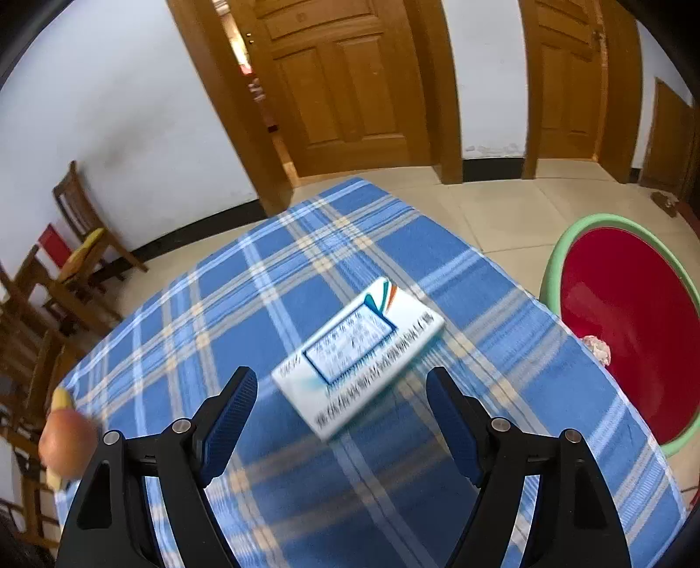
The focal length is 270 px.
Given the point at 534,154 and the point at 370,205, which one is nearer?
the point at 370,205

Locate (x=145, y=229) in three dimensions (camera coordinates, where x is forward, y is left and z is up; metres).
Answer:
(1.284, 1.205, 0.426)

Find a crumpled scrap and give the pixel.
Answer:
(597,347)

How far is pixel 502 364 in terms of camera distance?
0.128 meters

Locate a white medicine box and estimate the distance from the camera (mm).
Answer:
(357, 354), 136 mm

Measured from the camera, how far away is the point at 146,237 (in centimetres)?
133.0

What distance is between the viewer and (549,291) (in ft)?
0.559

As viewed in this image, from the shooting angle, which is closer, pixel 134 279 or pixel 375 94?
pixel 375 94

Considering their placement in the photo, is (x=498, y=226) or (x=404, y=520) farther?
(x=498, y=226)

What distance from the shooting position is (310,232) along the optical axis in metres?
0.239

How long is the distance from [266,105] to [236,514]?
1.594 metres

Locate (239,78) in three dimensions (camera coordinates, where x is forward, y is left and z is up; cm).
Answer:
(83.0, 46.0, 97.6)

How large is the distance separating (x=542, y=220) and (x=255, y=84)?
5.146 ft

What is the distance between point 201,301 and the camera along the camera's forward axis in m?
0.220

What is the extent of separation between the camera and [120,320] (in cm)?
120.0

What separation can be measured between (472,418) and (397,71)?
1.355 metres

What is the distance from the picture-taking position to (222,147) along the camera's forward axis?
0.977m

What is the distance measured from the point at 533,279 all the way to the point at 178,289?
0.953 m

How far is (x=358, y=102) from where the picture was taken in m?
1.068
